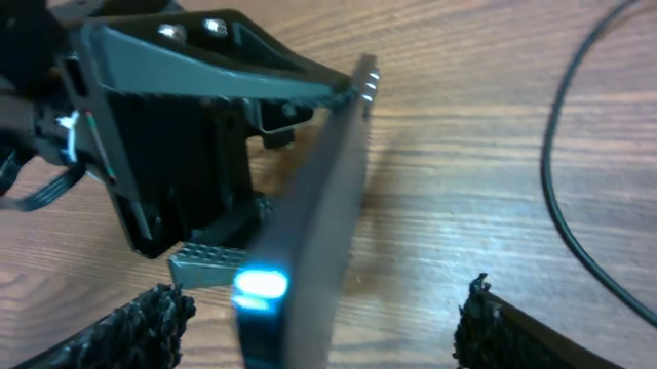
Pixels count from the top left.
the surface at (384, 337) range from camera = 0.198 meters
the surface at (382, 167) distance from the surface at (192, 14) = 0.159 meters
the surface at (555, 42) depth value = 0.242 meters
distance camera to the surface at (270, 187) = 0.268 meters
